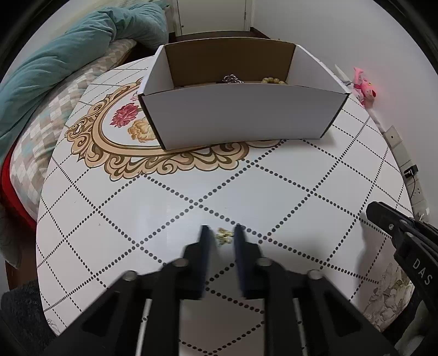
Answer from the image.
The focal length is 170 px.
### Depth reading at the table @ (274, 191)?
The table @ (274, 191) sits about 0.145 m away.

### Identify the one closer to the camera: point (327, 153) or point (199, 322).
Pretty sure it's point (199, 322).

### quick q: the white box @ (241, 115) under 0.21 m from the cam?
yes

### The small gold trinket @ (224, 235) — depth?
Depth: 0.131 m.

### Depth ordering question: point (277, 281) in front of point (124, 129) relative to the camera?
yes

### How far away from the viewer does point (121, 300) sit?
I'd estimate 0.049 m.

